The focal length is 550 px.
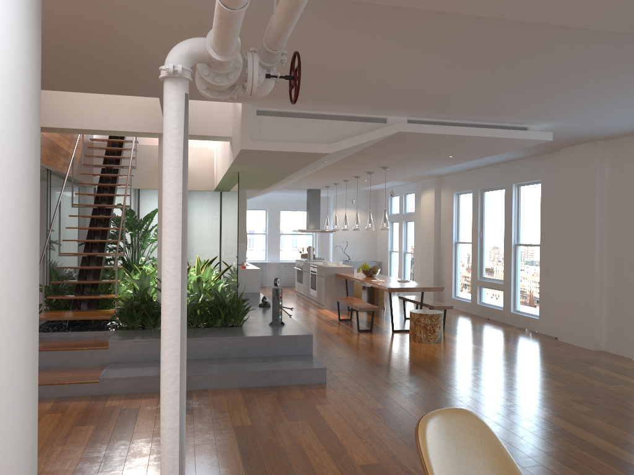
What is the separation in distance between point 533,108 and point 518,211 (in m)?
4.04

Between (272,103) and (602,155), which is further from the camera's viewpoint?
(602,155)

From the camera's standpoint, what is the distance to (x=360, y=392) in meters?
5.08

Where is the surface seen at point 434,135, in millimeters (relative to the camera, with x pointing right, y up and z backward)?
(1242, 1085, -5814)

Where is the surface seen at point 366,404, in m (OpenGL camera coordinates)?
(0.43, -1.44, -4.71)

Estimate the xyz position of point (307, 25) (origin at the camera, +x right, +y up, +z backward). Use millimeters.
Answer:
(-57, 1268, -3284)

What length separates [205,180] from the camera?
34.4 feet

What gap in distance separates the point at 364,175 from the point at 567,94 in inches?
208

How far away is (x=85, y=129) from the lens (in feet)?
19.7

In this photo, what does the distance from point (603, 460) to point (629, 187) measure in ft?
13.8

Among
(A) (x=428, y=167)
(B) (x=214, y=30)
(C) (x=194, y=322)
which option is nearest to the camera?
(B) (x=214, y=30)

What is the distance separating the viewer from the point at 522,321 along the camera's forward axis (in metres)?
8.79

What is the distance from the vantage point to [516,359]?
654 centimetres

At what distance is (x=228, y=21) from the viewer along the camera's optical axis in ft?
6.35

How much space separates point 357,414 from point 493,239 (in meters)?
6.19

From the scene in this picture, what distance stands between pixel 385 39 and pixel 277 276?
1221 cm

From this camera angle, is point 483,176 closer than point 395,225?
Yes

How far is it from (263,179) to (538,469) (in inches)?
225

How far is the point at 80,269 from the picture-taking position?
7.00 metres

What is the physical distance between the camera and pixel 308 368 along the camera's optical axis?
5.34m

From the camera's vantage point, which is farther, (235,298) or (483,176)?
(483,176)

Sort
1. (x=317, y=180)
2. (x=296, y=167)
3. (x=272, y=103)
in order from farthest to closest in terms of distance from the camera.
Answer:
(x=317, y=180)
(x=296, y=167)
(x=272, y=103)

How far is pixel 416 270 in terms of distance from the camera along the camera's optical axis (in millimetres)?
12813
